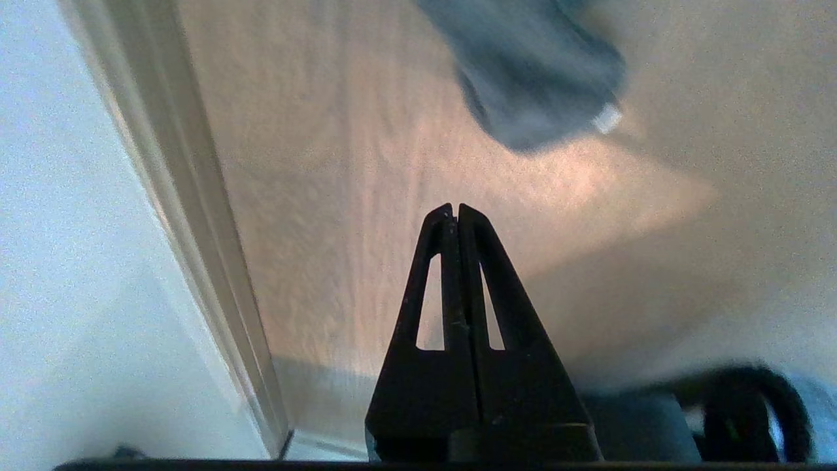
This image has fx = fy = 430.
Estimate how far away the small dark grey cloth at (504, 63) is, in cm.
27.5
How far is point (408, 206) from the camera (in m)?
0.385
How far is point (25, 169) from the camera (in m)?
0.228
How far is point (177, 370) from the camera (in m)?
0.450
